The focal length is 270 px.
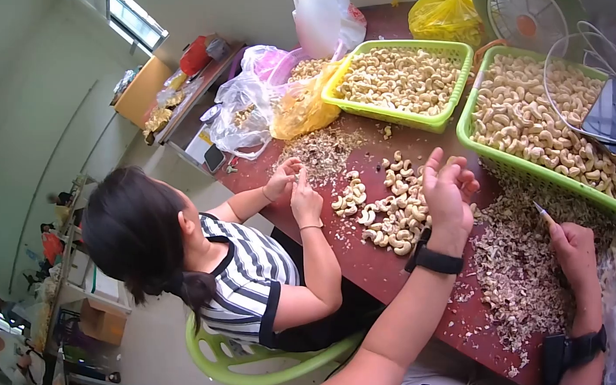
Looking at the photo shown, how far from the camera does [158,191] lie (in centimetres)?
36.0

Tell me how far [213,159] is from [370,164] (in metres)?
0.657

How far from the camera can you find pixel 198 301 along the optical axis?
0.374 metres

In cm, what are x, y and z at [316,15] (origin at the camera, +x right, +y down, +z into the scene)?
(3.6, -58.6, 75.1)

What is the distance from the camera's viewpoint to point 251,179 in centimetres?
75.4

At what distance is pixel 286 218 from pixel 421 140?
0.345 metres

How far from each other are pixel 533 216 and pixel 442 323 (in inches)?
8.23

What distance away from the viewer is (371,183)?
515 millimetres

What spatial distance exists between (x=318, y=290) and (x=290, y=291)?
0.160 feet

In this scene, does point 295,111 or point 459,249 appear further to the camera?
point 295,111

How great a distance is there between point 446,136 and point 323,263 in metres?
0.344

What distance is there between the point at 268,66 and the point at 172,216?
75.5cm

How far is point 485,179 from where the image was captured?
0.388 meters

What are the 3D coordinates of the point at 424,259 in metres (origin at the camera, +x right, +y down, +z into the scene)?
(0.147, 0.085, 0.307)

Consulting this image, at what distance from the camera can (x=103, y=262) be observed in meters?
0.295

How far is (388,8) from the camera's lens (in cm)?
80.8

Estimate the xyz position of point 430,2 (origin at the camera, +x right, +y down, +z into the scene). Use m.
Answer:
(0.339, -0.501, 0.525)

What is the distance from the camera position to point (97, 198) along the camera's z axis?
294 mm

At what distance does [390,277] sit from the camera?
407 millimetres
